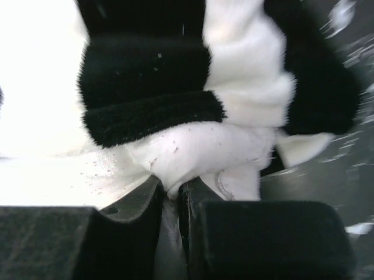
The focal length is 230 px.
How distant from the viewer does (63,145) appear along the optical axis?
0.12m

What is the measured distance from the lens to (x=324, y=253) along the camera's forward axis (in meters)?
0.03

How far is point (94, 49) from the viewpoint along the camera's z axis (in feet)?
0.38

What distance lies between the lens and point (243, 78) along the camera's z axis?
130mm

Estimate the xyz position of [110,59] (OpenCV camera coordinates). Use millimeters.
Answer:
(-39, -42, 115)

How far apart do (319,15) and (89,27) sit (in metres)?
0.25

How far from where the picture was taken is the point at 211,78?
0.405ft

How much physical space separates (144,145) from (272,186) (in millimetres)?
208

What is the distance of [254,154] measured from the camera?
0.14m

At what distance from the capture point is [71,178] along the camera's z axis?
0.409ft

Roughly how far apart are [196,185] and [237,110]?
0.175 feet

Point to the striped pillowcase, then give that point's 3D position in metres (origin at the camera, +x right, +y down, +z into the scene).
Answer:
[152,94], at (-0.018, -0.025, 0.119)

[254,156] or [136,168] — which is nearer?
[136,168]

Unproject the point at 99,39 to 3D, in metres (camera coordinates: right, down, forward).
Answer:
(-0.046, -0.053, 0.119)

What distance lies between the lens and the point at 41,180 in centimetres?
13.0

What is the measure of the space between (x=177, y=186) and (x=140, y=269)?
0.154 ft

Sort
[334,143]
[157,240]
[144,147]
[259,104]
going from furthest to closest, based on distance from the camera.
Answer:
[334,143], [259,104], [144,147], [157,240]

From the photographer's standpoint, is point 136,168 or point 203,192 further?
point 136,168
